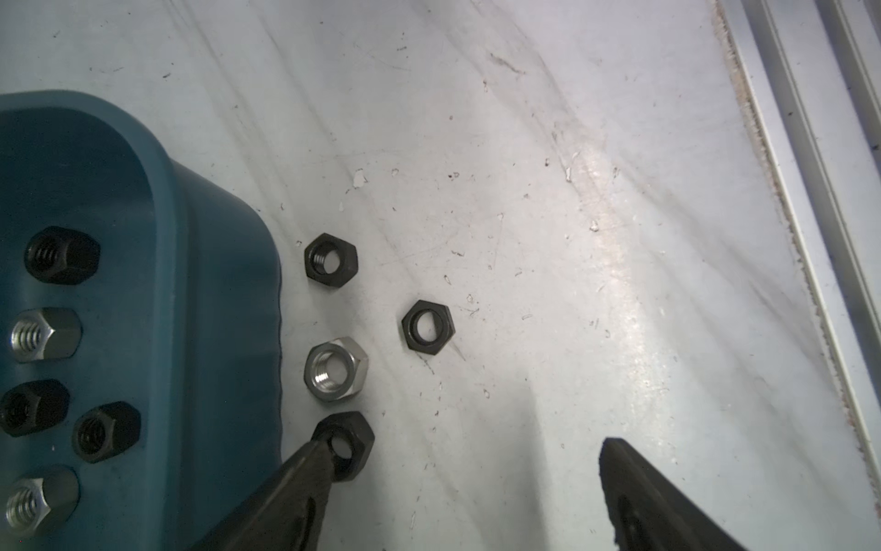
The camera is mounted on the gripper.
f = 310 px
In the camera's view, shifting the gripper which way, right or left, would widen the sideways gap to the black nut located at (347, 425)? right
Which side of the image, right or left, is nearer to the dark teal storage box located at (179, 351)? left
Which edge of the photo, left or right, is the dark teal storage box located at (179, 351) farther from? right
